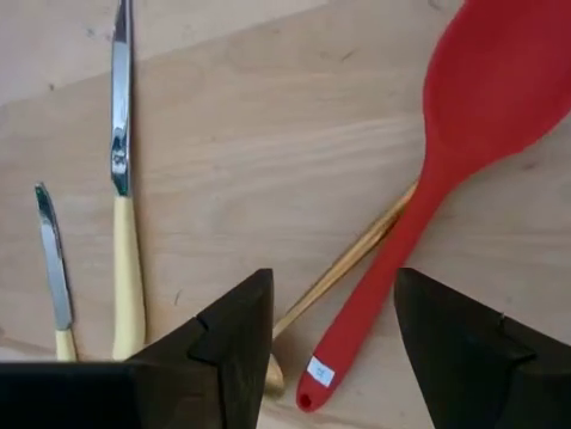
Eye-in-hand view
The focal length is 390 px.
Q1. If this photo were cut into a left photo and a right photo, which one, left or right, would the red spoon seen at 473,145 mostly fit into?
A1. right

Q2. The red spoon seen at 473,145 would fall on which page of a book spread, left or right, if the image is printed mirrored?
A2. left

